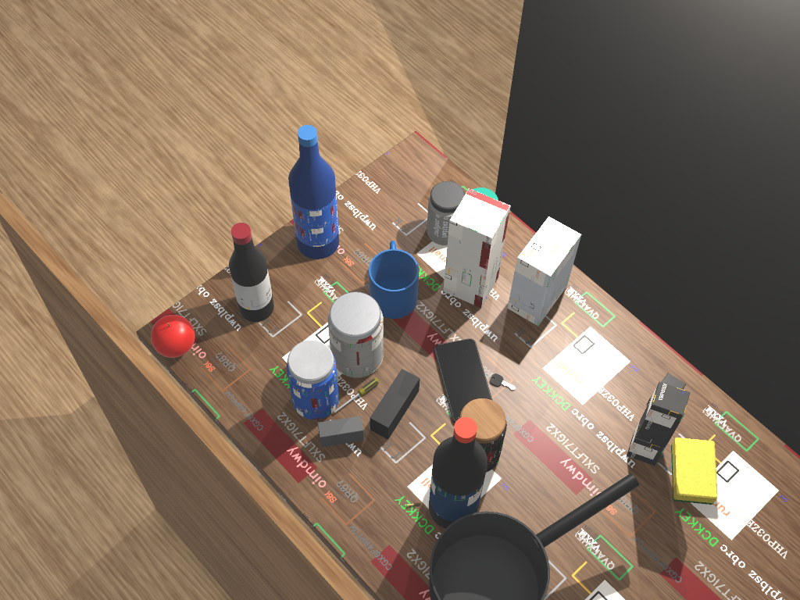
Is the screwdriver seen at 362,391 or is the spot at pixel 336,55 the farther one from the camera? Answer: The spot at pixel 336,55, I'd say.
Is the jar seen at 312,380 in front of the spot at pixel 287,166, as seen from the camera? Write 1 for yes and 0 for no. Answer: 1
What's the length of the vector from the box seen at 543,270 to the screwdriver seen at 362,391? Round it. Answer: I get 35 centimeters.
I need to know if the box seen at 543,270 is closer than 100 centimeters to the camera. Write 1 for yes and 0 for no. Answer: 0
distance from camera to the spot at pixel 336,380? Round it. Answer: I'd estimate 167 centimeters.
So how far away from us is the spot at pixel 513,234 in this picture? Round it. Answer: Somewhere near 192 centimeters.
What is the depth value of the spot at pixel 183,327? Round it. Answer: Its depth is about 174 centimeters.
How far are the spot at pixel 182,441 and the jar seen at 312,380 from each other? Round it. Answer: Around 30 centimeters, point to point.
